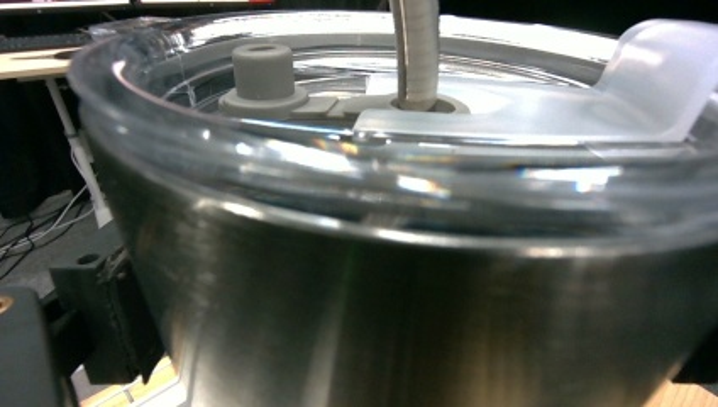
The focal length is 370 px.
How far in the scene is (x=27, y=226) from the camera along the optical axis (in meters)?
1.636

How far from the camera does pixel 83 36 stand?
1333mm

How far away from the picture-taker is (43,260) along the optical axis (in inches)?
58.88

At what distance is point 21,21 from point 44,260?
908mm

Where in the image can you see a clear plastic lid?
[339,161]

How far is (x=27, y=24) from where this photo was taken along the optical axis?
132.8cm

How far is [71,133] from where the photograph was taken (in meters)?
1.472

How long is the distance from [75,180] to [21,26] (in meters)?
0.714

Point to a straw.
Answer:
(415, 51)

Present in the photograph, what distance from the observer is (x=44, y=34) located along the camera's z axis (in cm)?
135.1

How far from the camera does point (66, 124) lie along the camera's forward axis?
1.454 meters

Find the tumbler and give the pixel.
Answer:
(407, 312)

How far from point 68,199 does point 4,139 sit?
1.192 ft

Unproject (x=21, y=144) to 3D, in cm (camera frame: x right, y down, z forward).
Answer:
(-145.5, -25.3, 157.0)

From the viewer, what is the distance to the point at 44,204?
1.753m

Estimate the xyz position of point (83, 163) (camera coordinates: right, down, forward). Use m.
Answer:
(-1.175, -0.171, 1.554)
